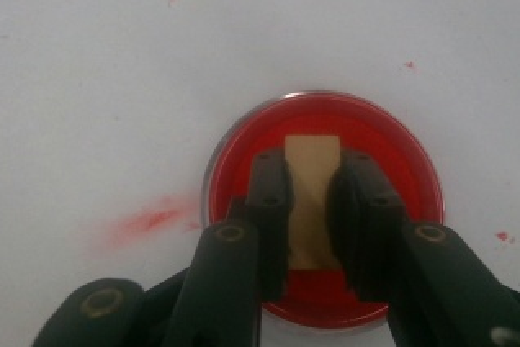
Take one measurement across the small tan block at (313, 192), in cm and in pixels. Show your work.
Physical size ~ 3.5 cm
Endpoints: (313, 136), (313, 269)
Size in pixels = 269 - 136 = 133 px
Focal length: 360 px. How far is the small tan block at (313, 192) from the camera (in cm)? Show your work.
Depth = focal length * physical size / size in pixels = 360 * 3.5 / 133 = 9.5 cm
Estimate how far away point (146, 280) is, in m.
0.12
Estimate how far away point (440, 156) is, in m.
0.14
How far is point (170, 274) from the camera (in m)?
0.12
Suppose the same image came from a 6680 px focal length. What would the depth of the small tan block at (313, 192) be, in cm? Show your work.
Depth = focal length * physical size / size in pixels = 6680 * 3.5 / 133 = 175.8 cm
